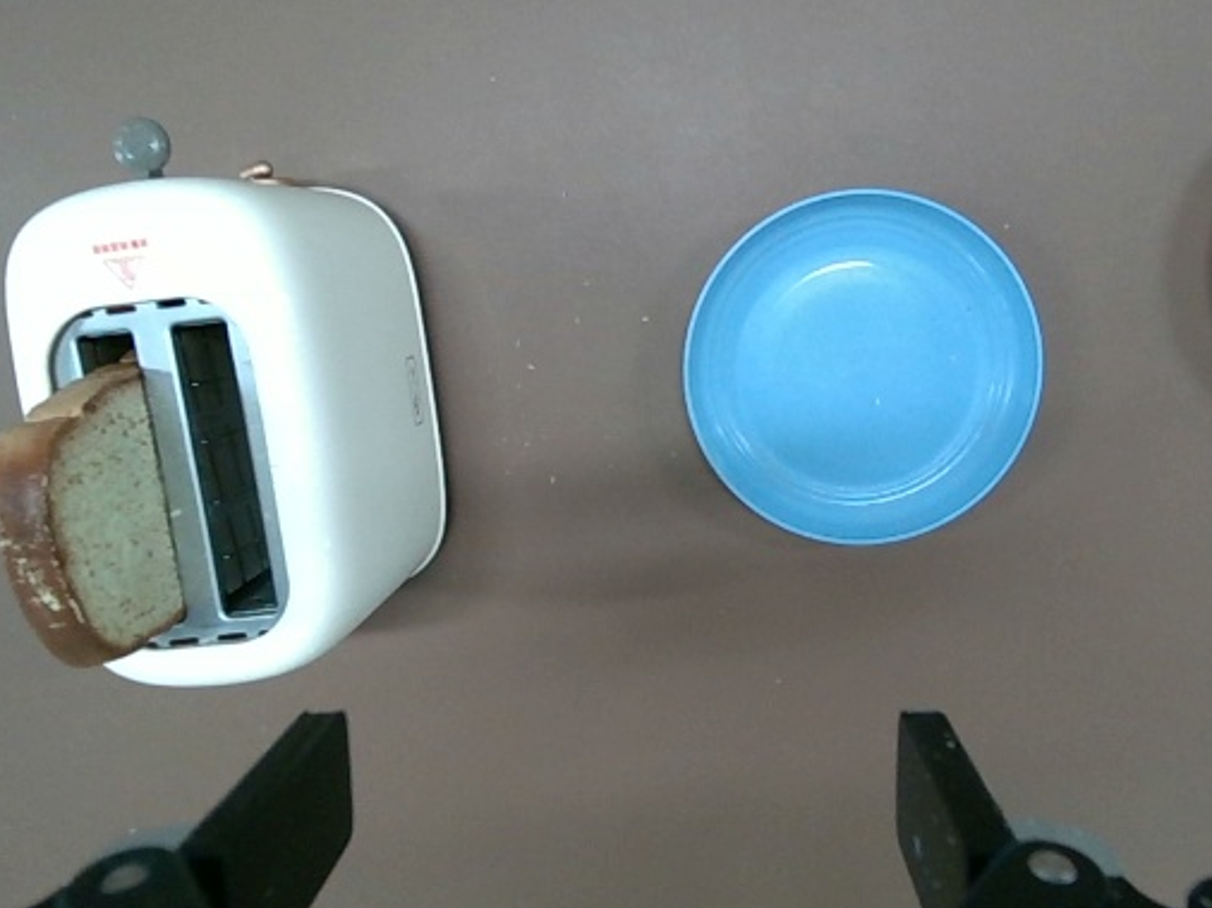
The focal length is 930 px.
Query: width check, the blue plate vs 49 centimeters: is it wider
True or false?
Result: False
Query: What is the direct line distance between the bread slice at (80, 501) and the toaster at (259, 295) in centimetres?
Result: 10.3
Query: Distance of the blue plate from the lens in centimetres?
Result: 53.3
